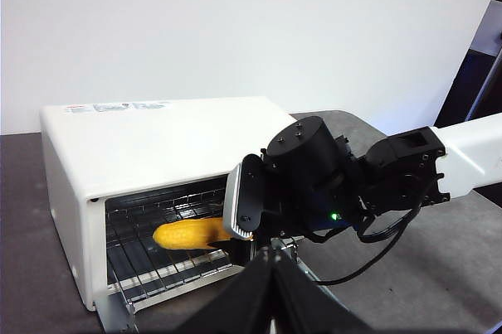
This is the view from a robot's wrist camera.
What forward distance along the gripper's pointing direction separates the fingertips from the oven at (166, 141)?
35.6 centimeters.
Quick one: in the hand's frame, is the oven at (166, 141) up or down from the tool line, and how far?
Down: 4.6 centimeters.
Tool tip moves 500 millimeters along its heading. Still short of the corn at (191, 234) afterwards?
No.
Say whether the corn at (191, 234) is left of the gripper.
Yes.
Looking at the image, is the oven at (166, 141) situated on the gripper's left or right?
Left.
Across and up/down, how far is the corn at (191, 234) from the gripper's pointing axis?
Left: 9.0 centimeters; down: 12.9 centimeters.
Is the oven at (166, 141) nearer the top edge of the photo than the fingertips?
Yes.
